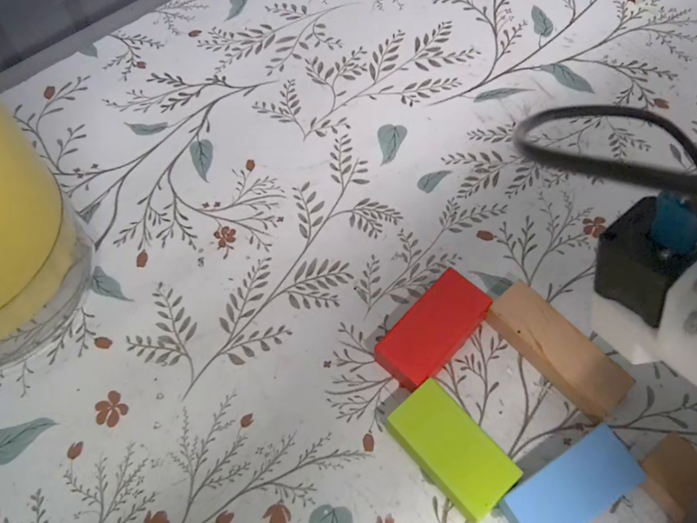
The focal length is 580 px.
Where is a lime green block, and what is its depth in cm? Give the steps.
Pixel: (452, 449)
Opposite edges: (405, 400), (499, 500)
Size in the image = √((499 - 405)² + (500 - 400)²) = 137 px
Real size ≈ 5.9 cm
Distance from the camera = focal length · real size / size in the image = 580 · 5.9 / 137 = 25.0 cm
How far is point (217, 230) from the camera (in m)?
0.340
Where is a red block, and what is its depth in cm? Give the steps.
Pixel: (435, 327)
Opposite edges: (391, 374), (474, 286)
Size in the image = √((474 - 391)² + (374 - 286)²) = 121 px
Real size ≈ 6.2 cm
Distance from the camera = focal length · real size / size in the image = 580 · 6.2 / 121 = 29.7 cm
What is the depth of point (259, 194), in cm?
35.2
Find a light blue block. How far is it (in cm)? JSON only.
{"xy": [574, 489], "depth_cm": 25.9}
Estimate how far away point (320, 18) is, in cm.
42.0
